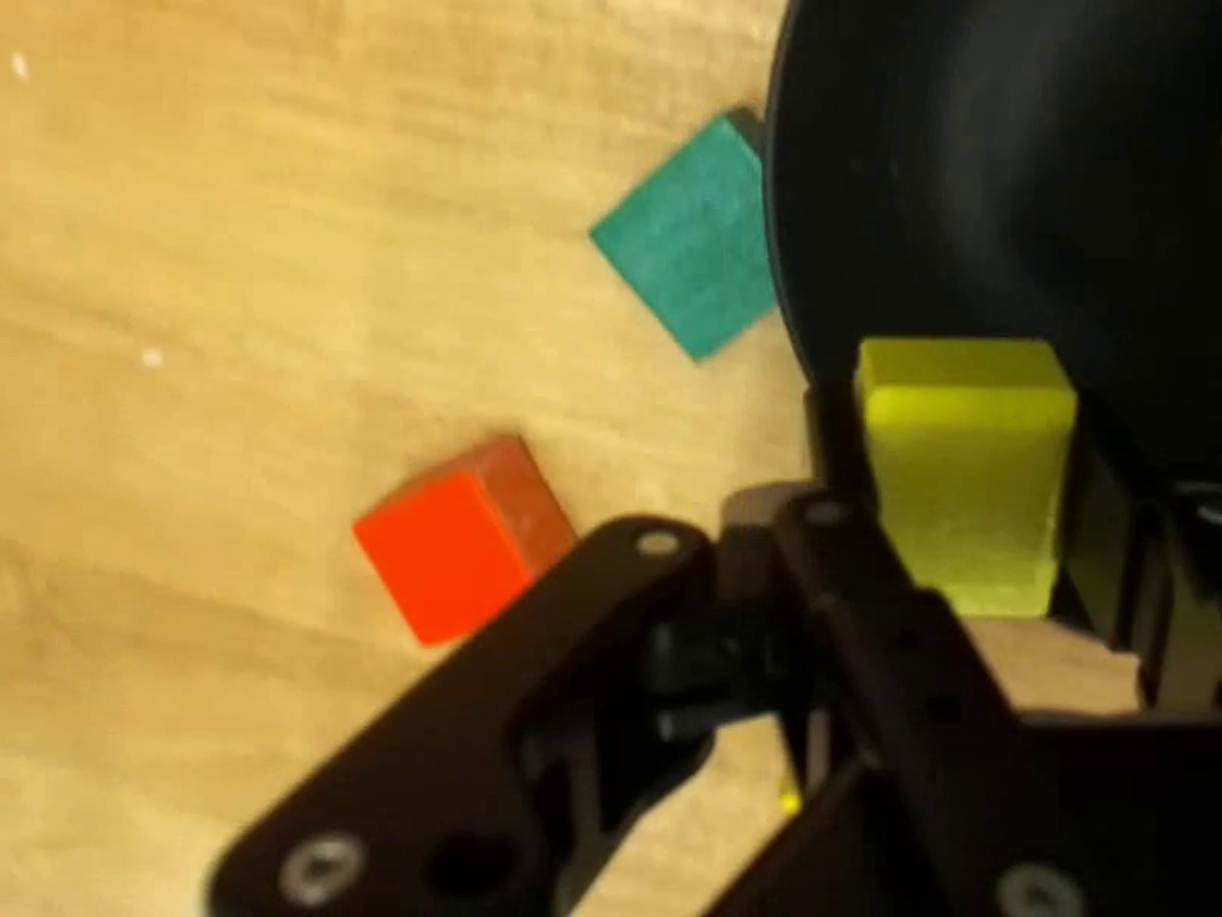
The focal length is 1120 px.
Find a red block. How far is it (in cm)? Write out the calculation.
Position in the image: (444, 560)
Endpoints: (386, 589), (551, 490)
Apparent size = √((551 − 386)² + (589 − 490)²) = 192 px
Physical size ≈ 4.5 cm
Distance from the camera = focal length × physical size / apparent size = 1120 × 4.5 / 192 = 26.2 cm
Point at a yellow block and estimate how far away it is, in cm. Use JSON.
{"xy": [964, 475], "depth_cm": 15.4}
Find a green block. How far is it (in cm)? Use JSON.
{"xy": [691, 247], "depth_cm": 23.4}
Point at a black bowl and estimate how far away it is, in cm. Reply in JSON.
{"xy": [842, 125], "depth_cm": 20.9}
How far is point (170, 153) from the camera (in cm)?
27.7
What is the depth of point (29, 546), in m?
0.32
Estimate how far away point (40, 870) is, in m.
0.36
